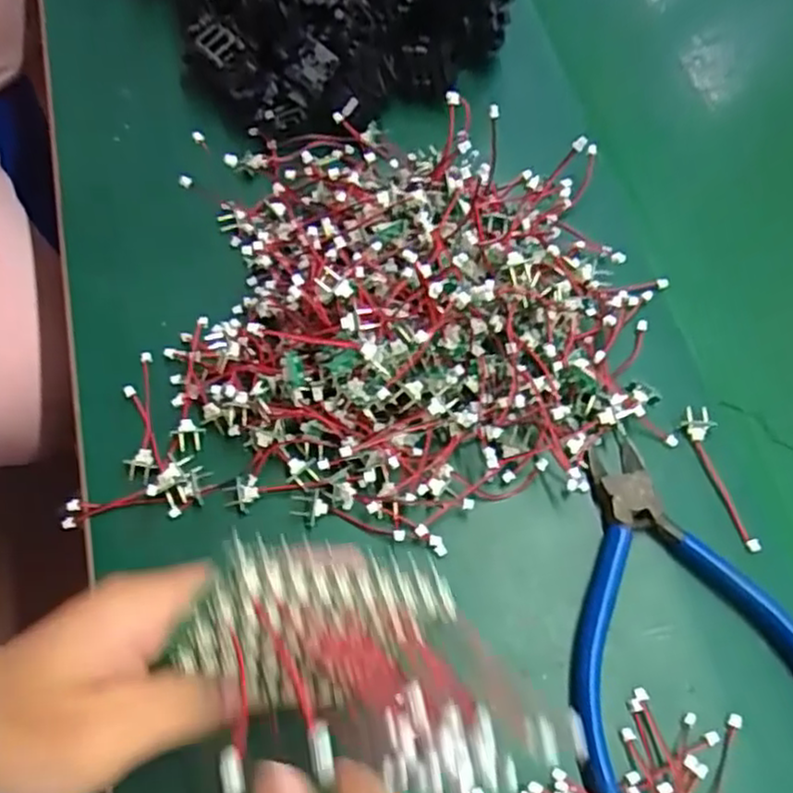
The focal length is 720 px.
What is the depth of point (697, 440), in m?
0.313
